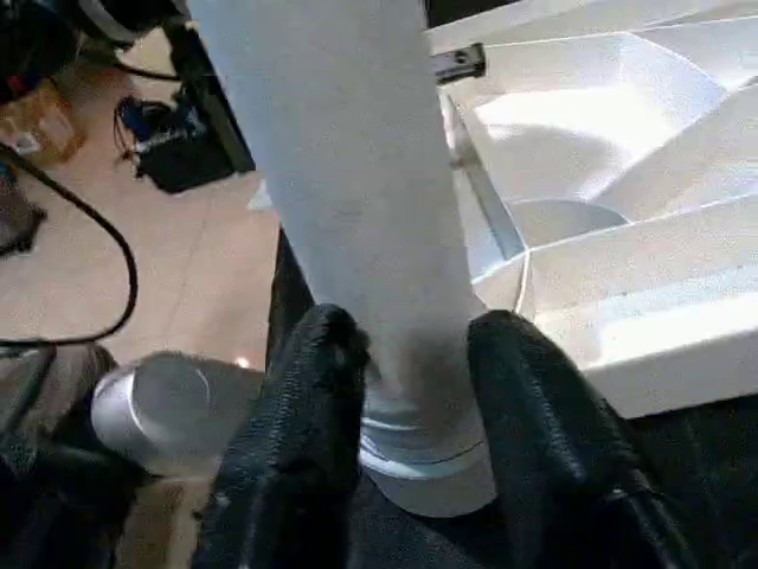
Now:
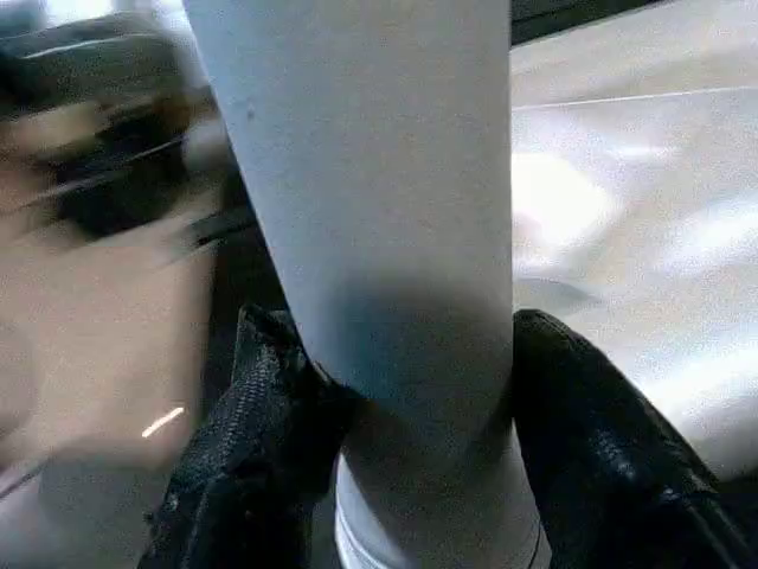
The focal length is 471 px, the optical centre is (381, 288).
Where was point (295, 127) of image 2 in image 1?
moved
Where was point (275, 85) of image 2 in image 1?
moved
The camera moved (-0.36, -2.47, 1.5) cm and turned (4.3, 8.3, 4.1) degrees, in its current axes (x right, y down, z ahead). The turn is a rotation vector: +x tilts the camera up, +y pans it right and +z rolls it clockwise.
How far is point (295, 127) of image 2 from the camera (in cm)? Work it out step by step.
Same point in image 1: it moved, so can't triangulate
Depth ≈ 6.6 cm
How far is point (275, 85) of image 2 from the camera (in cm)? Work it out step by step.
Same point in image 1: it moved, so can't triangulate
Depth ≈ 6.3 cm
